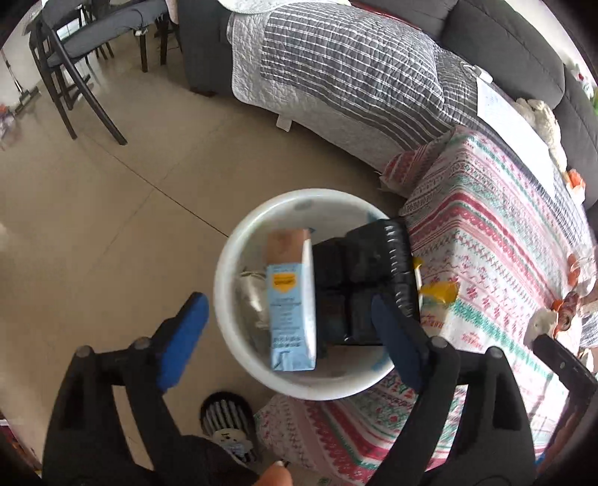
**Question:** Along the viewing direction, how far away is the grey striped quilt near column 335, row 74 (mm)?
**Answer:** The camera is 400 millimeters from the grey striped quilt near column 335, row 74.

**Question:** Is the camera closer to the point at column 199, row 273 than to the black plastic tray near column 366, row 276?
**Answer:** nope

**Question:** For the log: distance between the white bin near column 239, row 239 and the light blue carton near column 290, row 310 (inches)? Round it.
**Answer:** The distance is about 3 inches.

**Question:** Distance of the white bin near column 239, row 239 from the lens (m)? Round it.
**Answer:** It's 0.18 meters away.

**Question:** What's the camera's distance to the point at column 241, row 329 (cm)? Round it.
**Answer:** Maybe 17 centimeters.

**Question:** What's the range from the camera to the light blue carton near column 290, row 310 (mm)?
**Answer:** Looks like 168 millimeters.

